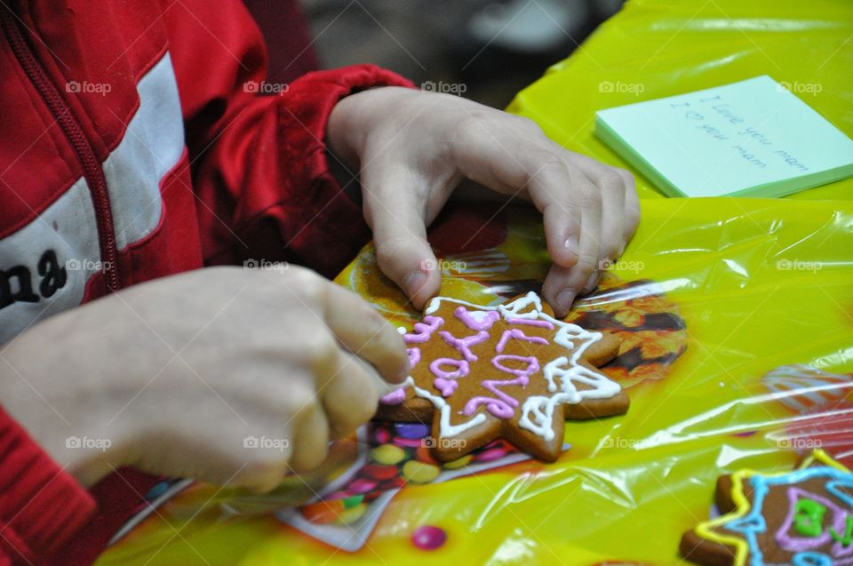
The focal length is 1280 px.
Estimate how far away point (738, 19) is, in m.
0.731
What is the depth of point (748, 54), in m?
0.707
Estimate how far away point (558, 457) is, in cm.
46.4
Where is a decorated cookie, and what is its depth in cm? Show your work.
Location: (501, 378)
Endpoints: (382, 399), (617, 383)
Size in pixels = sqrt((617 - 382)**2 + (399 - 383)**2) = 236 px
Real size ~ 9.0 cm
Depth = focal length * real size / size in pixels = 1280 * 9.0 / 236 = 48.8 cm
